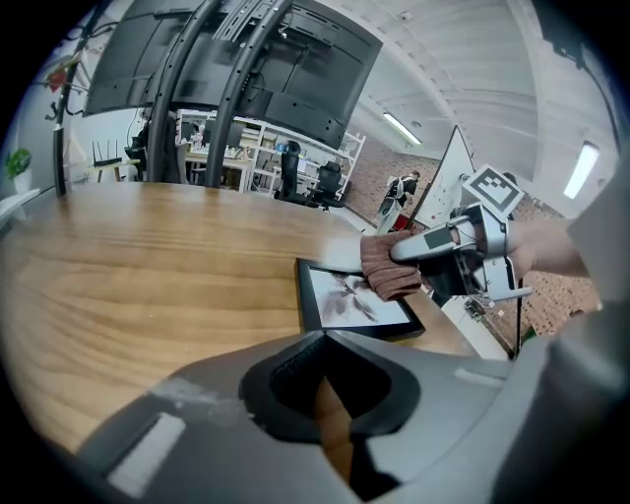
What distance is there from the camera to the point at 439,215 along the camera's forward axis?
1.152m

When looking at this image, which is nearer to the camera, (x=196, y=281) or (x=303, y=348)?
(x=303, y=348)

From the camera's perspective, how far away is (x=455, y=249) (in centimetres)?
13.1

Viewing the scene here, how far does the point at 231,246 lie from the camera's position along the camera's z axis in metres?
0.182

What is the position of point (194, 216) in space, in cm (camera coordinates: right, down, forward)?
(-21.5, -7.1, 21.0)

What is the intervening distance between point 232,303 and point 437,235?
223 millimetres

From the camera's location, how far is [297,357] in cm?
7.3

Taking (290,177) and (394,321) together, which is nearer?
(394,321)

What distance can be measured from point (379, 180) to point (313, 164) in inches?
95.08

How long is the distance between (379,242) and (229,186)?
10.435 feet

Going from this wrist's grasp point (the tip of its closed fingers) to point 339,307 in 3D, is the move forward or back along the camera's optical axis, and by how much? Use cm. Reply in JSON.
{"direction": "forward", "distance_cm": 3.7}

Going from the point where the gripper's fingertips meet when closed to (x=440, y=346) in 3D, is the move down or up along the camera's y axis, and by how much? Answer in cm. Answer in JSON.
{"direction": "down", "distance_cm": 7.0}

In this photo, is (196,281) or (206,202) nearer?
(196,281)

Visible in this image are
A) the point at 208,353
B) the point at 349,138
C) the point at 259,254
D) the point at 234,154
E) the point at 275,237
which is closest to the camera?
the point at 208,353

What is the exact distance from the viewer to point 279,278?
0.548 ft

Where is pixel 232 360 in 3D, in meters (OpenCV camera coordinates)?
(-0.042, 0.051, 0.058)

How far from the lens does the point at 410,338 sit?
150 mm

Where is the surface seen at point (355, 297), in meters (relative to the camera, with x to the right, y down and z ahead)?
(0.045, 0.048, 0.169)

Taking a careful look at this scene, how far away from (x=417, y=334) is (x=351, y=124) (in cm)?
449.9

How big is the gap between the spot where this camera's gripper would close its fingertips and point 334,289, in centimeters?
6.2

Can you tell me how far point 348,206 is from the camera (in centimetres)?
508.9

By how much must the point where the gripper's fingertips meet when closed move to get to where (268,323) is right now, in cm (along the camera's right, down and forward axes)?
(-5.0, 0.3, 0.7)

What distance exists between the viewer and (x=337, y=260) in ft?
0.823

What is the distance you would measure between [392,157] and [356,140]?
5.861 ft

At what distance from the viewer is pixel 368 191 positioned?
4.379m

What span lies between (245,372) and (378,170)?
5111 millimetres

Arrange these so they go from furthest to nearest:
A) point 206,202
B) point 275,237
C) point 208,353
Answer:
point 206,202 > point 275,237 > point 208,353
